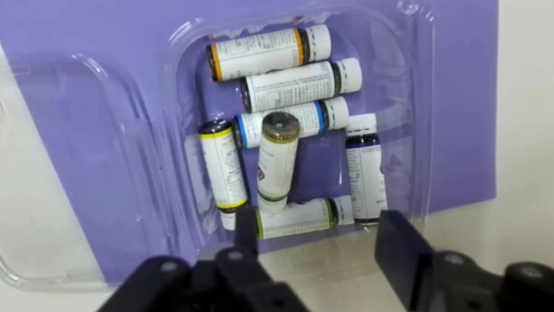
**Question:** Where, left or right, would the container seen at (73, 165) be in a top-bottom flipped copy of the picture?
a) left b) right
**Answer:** a

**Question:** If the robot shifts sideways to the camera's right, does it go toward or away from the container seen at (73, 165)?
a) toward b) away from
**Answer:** b

